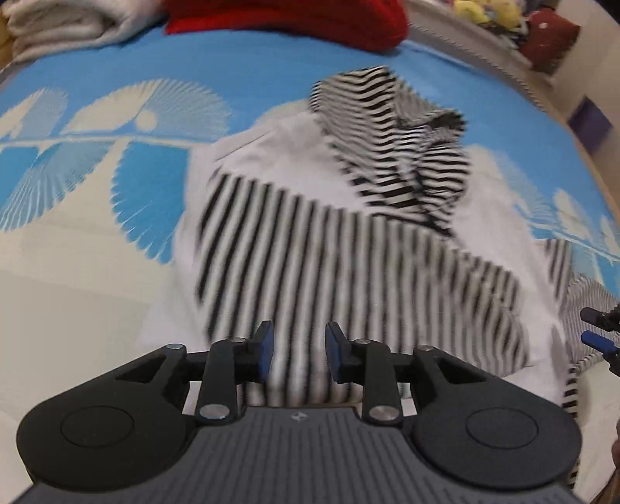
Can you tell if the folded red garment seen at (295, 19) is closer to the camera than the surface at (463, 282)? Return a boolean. False
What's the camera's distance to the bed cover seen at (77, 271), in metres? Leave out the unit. 0.231
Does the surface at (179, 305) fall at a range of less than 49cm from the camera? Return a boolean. True
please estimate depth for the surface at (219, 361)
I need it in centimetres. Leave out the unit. 7.9
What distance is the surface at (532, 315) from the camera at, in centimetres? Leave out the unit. 30.0
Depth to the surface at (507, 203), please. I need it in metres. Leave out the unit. 0.390
